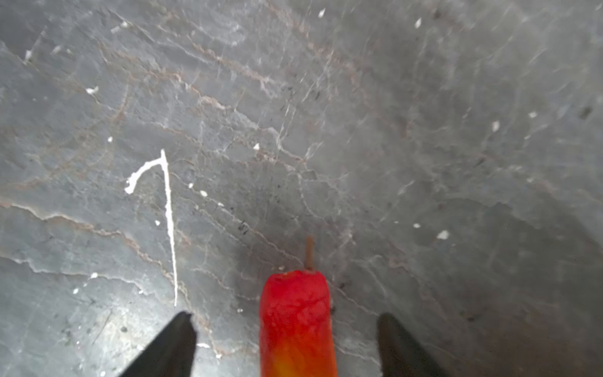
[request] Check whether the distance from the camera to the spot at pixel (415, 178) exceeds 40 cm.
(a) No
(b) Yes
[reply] a
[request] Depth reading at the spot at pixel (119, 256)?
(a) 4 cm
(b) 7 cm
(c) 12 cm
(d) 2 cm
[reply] c
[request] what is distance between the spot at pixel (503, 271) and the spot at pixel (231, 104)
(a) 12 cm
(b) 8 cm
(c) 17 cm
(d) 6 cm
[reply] c
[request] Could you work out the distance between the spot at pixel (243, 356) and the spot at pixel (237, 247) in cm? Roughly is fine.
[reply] 5 cm
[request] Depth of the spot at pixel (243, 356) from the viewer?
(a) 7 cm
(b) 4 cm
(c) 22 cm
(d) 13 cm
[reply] d
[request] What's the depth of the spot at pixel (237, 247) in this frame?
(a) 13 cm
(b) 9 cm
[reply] a
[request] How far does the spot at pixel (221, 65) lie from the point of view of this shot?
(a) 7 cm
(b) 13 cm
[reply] b
